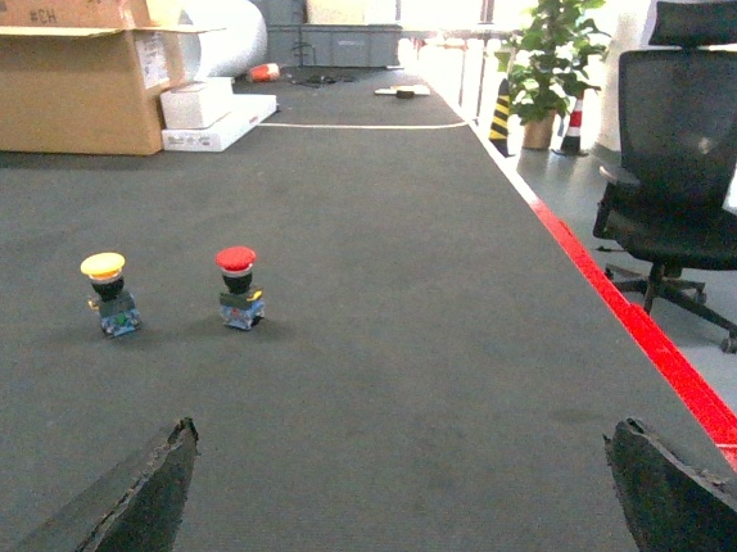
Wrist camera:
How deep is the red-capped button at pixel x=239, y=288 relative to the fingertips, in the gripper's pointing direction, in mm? Approximately 380 millimetres.
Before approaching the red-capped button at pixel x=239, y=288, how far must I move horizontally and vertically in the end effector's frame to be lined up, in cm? It's 12.8 centimetres to the left and 16.0 centimetres down in the gripper's frame.
